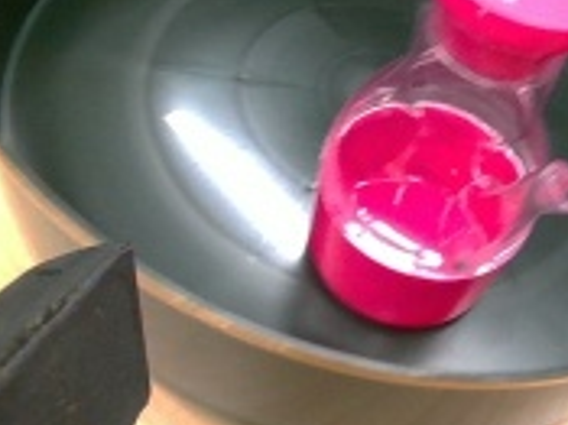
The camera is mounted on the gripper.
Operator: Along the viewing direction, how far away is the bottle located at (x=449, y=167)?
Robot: approximately 173 millimeters
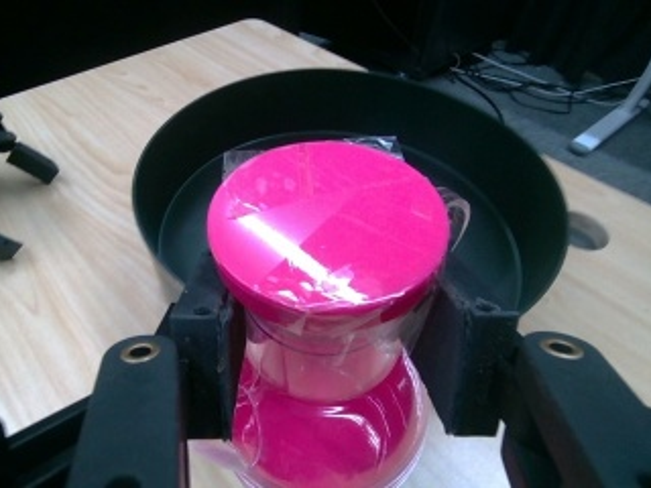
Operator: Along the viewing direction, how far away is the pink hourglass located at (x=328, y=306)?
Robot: approximately 67 millimeters
